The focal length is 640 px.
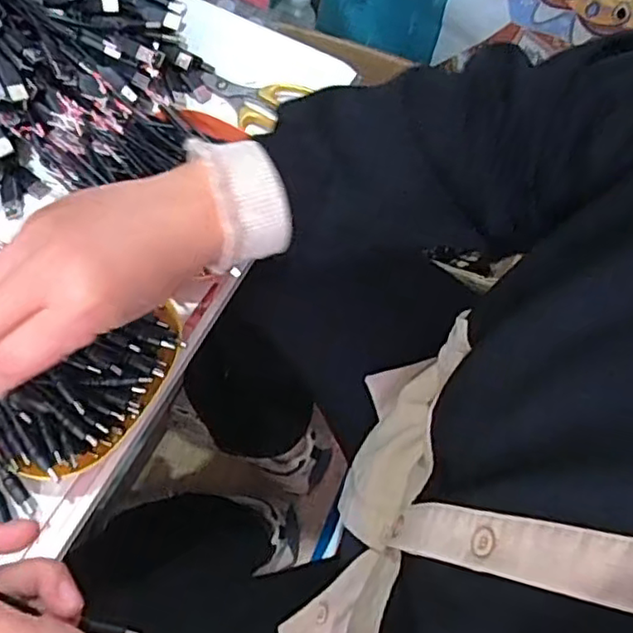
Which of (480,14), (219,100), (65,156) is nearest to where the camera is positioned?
(65,156)

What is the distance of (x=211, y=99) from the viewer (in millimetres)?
541

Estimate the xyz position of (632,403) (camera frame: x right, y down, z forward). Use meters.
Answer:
(0.116, 0.031, 0.242)

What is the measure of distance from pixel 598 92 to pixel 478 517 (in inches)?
8.45

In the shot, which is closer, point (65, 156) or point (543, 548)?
point (543, 548)

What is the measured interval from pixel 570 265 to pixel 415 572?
0.160 metres

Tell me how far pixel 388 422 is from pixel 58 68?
36.0 centimetres

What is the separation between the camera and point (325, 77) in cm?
59.5

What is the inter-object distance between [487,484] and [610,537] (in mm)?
62

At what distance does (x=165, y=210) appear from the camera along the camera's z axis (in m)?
0.308

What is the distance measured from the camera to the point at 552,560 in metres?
0.252

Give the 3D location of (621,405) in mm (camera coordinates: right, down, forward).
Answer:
(114, 32, 246)

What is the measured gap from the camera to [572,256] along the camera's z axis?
28.9cm

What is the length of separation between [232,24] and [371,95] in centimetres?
29.7

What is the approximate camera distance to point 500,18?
736mm

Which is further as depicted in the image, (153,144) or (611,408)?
(153,144)

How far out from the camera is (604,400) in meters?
0.253

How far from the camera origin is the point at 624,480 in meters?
0.239

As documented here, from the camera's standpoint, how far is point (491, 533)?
0.280 m

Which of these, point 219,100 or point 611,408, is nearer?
point 611,408

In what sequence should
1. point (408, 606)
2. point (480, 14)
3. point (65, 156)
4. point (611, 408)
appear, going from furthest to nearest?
1. point (480, 14)
2. point (65, 156)
3. point (408, 606)
4. point (611, 408)

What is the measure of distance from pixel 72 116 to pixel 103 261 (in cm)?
22.7

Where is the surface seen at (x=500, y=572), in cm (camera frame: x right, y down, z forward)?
(7.3, 10.1, 26.8)
